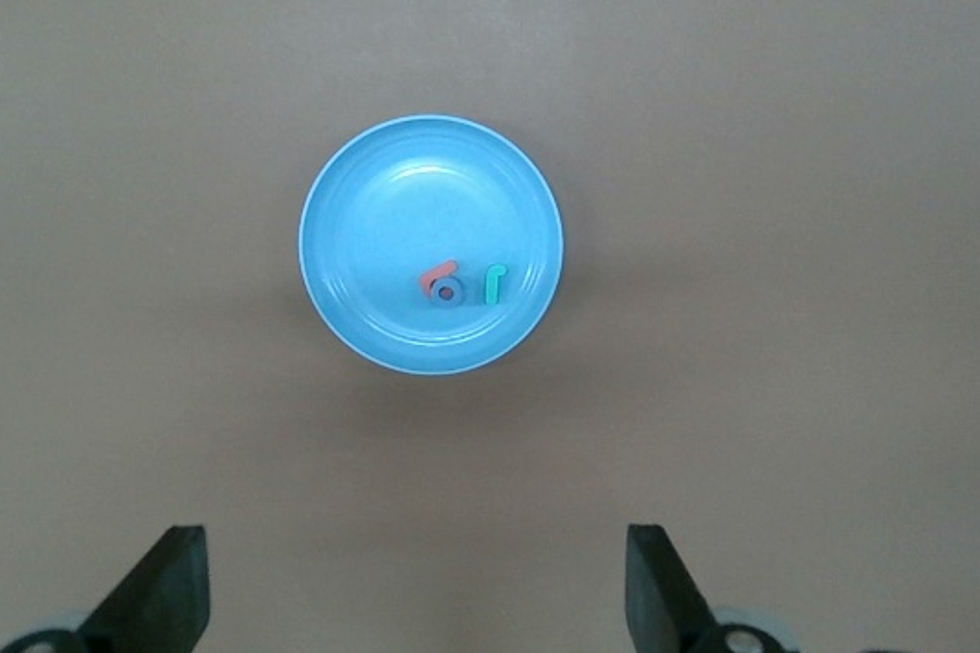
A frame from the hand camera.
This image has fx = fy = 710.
- Determine the axial distance between the fingertips and the blue plate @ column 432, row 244. Answer in inches. Leave out the unit.
= 15.3
